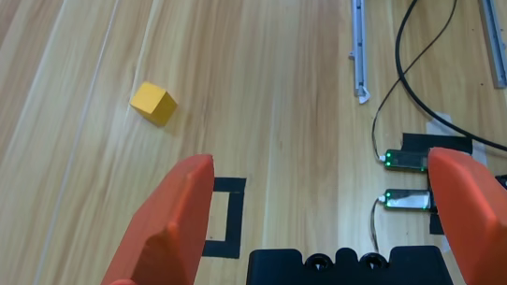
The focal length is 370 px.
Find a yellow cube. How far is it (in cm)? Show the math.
Location: (152, 101)
Edges: (145, 116), (163, 89)
Apparent size = √((163 − 145)² + (116 − 89)²) = 32 px
Physical size ≈ 4.4 cm
Distance from the camera = focal length × physical size ÷ apparent size = 370 × 4.4 ÷ 32 = 50.9 cm
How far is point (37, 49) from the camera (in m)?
0.599
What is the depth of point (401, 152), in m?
0.463
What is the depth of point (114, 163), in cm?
50.8
